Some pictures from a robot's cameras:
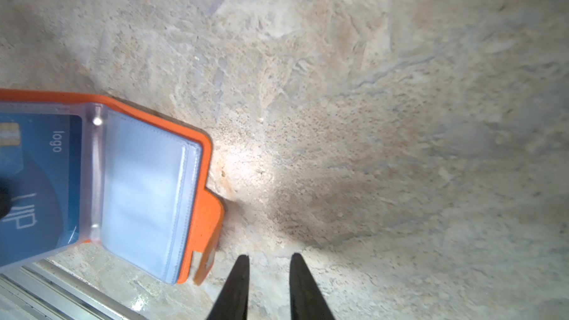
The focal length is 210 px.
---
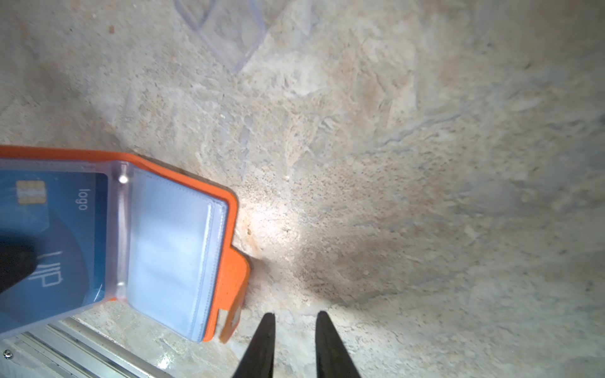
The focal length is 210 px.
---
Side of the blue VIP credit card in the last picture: left.
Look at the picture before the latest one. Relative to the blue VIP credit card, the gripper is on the right.
